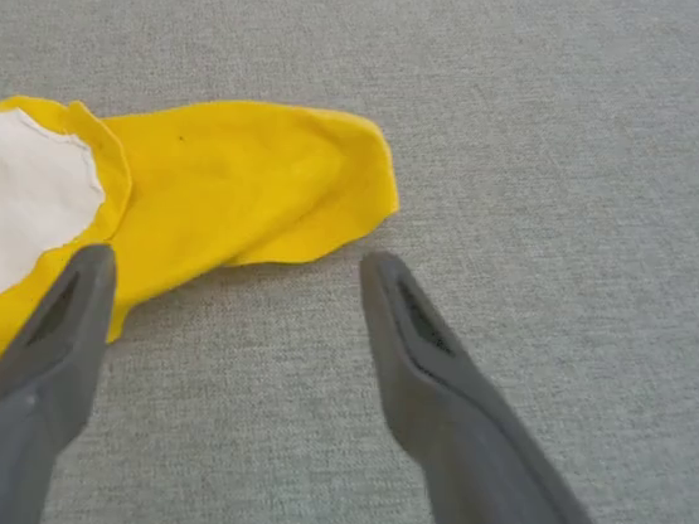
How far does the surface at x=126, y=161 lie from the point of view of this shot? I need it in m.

0.168

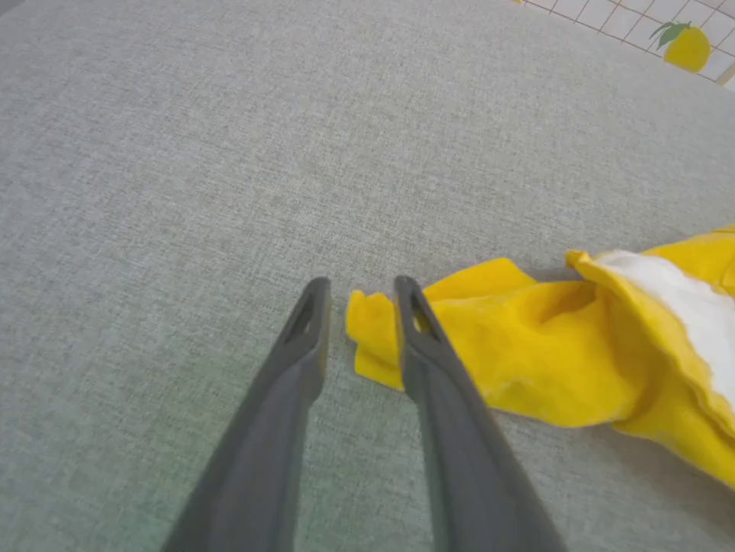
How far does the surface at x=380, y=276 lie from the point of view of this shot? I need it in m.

0.144

